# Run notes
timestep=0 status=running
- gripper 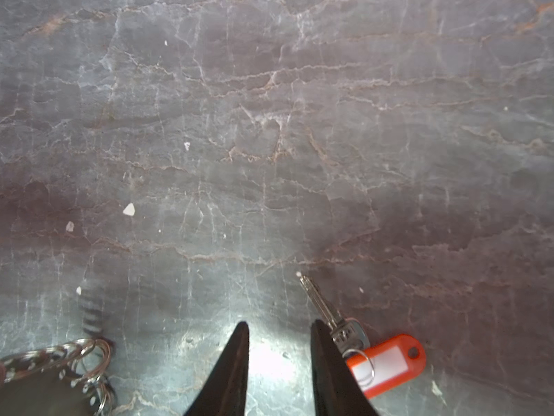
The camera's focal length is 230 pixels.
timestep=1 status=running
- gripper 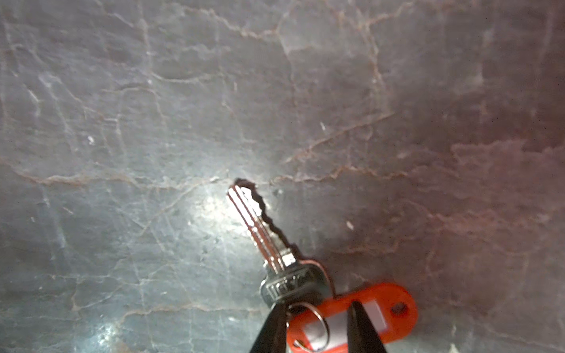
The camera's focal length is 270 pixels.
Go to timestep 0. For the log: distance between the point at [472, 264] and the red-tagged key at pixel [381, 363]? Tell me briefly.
Around 0.075m, point to point.
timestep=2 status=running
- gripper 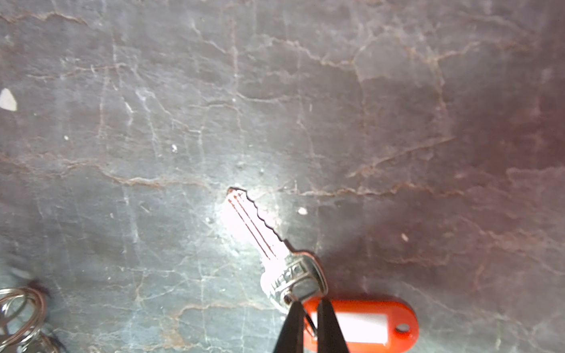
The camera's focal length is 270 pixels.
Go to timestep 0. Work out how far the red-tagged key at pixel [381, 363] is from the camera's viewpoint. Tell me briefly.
Roughly 0.136m from the viewpoint.
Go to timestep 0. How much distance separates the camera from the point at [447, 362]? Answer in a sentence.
Its depth is about 0.133m.
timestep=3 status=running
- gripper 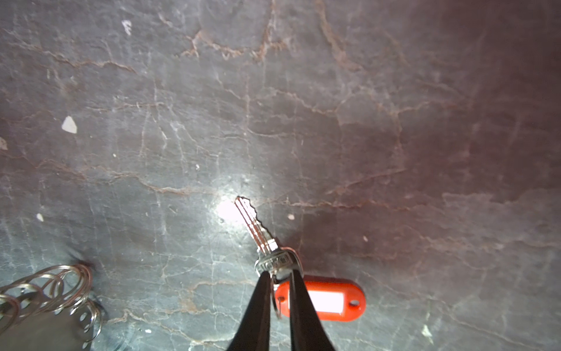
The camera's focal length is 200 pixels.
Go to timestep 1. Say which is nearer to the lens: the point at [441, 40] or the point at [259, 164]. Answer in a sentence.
The point at [441, 40] is closer.
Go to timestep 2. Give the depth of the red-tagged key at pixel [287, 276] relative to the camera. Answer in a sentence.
That's 0.111m.
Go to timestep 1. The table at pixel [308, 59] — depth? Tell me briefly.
Depth: 0.076m.
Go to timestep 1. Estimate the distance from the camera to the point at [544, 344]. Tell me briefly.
About 0.087m from the camera.
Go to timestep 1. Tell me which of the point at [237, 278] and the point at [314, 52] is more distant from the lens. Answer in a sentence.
The point at [237, 278] is farther.
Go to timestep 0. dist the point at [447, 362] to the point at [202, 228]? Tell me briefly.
Best guess: 0.163m.
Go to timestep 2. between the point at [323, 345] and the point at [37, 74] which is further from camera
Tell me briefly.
Farther: the point at [37, 74]
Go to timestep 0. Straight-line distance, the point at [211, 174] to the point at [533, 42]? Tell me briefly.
About 0.219m apart.
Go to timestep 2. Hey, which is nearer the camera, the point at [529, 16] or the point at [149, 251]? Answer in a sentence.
The point at [529, 16] sits closer.
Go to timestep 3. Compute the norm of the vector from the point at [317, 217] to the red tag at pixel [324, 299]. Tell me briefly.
Somewhere around 0.043m.
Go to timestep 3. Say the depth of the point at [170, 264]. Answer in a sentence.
I'd estimate 0.118m.
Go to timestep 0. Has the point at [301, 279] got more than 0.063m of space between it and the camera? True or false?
True
